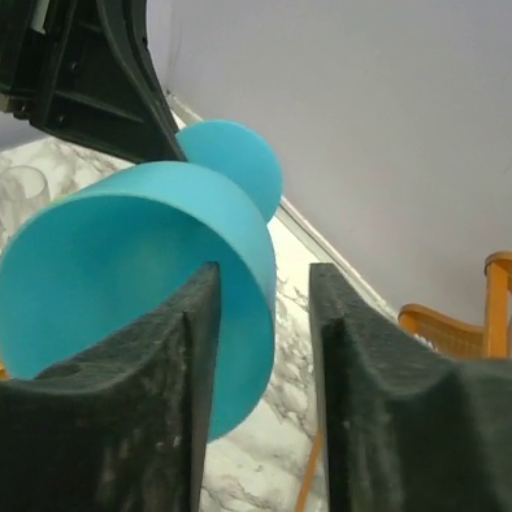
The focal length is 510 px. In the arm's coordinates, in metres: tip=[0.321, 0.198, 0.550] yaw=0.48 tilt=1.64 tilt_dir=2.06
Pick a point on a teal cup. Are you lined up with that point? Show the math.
Teal cup: pixel (95, 260)
Spot straight below the gripper: (262, 281)
Gap right in the picture ≈ -0.053 m
Gap up in the picture ≈ 0.019 m
Picture right, in the arm's axes = (cos(yaw), sin(yaw)) = (cos(0.48), sin(0.48)) = (0.887, 0.462)
Picture up, in the arm's axes = (-sin(yaw), cos(yaw)) = (-0.462, 0.887)
Move = gap right * picture right + gap up * picture up = -0.053 * (0.887, 0.462) + 0.019 * (-0.462, 0.887) = (-0.056, -0.008) m
Target = tip + move = (0.321, 0.198) + (-0.056, -0.008) = (0.265, 0.190) m
Length of the move = sqrt((-0.056)^2 + (-0.008)^2) = 0.057 m
Lined up (within 0.02 m)? 0.057 >= 0.02, so no
